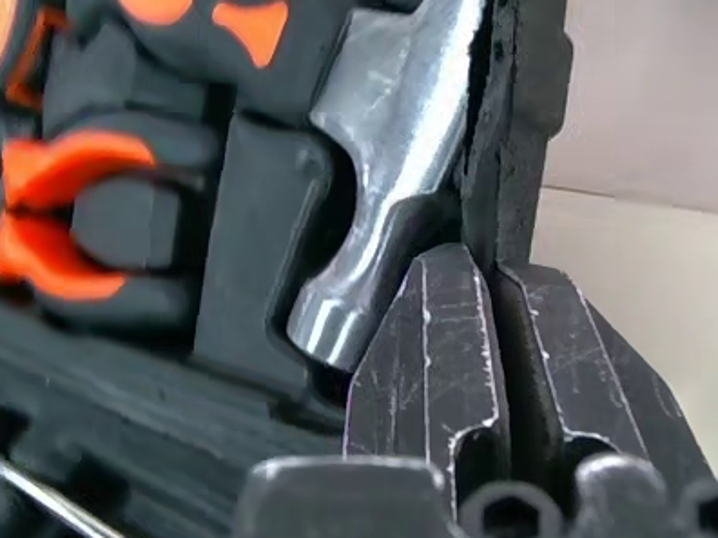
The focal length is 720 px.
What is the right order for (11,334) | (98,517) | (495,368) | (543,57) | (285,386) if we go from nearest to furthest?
(495,368), (543,57), (285,386), (98,517), (11,334)

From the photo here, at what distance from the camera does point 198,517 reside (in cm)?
12.5

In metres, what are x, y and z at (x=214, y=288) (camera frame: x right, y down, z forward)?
(-0.027, 0.004, 0.137)

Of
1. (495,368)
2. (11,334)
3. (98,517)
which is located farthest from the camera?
(11,334)

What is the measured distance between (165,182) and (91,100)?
0.166ft

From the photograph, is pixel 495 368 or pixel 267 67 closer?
pixel 495 368

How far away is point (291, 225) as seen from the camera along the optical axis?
12.4 centimetres

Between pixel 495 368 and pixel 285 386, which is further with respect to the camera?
pixel 285 386

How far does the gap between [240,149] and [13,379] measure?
0.318 feet

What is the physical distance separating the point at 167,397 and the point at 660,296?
9.7 centimetres

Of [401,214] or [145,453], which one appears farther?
[145,453]

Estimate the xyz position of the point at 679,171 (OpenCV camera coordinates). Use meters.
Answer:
(0.072, -0.022, 0.154)

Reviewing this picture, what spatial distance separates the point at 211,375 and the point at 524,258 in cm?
6.2

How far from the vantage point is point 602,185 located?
0.163 m

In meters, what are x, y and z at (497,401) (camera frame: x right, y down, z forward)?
(0.012, 0.012, 0.062)

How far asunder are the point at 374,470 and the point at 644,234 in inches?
4.61

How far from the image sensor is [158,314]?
152mm

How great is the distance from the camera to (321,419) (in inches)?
4.64

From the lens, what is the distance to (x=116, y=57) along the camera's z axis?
7.16 inches

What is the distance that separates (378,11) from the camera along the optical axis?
12.2 cm

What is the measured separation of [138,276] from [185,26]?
5.5 centimetres

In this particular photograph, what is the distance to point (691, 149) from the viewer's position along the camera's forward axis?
15.5 centimetres

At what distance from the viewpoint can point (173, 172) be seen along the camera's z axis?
0.153 meters
